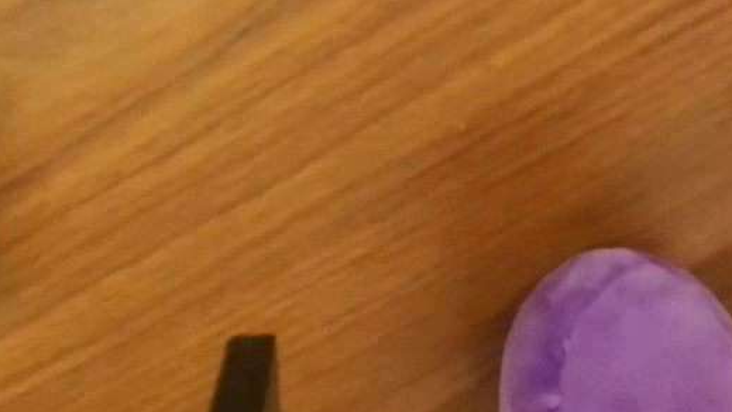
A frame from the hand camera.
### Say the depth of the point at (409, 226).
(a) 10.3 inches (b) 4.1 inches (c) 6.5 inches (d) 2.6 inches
a

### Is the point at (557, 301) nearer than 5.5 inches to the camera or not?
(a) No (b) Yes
a

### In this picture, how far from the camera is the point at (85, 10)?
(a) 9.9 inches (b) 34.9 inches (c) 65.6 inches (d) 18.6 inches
a

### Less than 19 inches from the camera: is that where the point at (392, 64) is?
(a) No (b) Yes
b

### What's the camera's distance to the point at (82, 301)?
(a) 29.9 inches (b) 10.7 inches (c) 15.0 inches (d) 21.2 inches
b

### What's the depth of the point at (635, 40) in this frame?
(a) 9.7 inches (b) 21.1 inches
a

